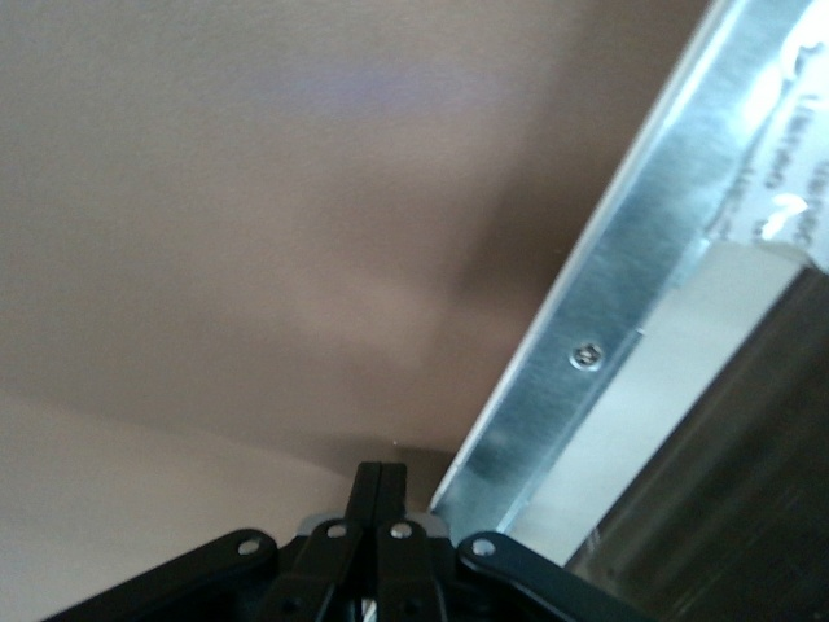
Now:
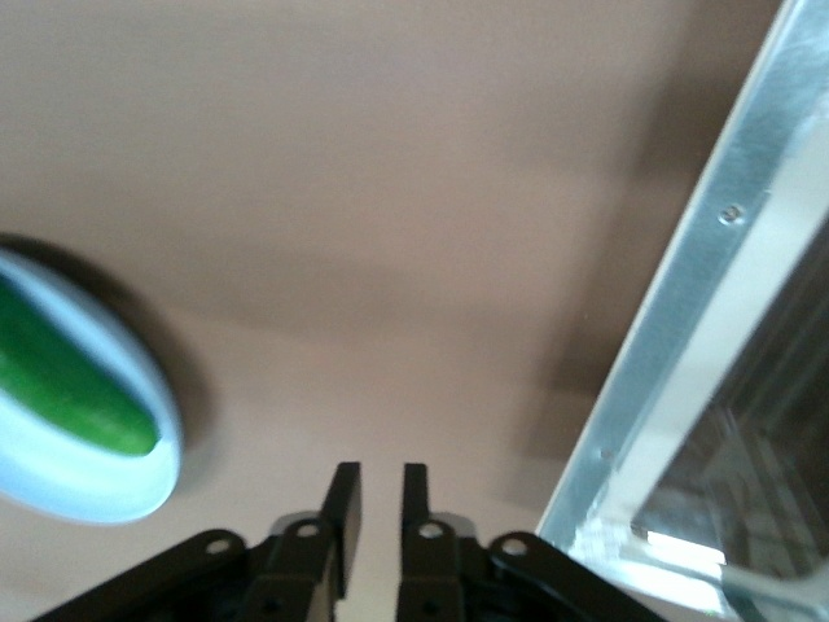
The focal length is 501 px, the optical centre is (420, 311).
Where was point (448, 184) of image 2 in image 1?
[207, 231]
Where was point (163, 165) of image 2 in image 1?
out of view
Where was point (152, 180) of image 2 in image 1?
out of view
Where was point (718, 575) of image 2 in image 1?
out of view
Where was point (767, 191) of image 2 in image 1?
[639, 330]
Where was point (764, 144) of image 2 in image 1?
[642, 259]
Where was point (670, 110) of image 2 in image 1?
[526, 185]
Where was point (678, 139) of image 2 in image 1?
[533, 227]
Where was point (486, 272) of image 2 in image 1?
[258, 367]
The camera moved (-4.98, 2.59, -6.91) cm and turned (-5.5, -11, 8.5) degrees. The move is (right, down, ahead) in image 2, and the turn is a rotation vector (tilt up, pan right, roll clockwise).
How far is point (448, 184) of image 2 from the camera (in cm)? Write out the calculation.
Match in image 1: (207, 231)
Lens distortion: small
Without the rotation = (207, 231) rotated by (5.5, 11, -8.5) degrees = (298, 212)
Shift in x = 298 − 448 = -150 px
Pixels from centre = 298 − 420 = -122 px
Depth = (focal length × move right − pixels from centre × move ahead) ÷ shift = (501 × (-4.98) − (-122) × (-6.91)) ÷ (-150) = (-2494.98 − 843.02) ÷ (-150) = -3338 ÷ (-150) = 22.3 cm
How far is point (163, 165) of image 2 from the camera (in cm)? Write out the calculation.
Match in image 1: out of view, so can't triangulate
Estimated depth ≈ 24.2 cm
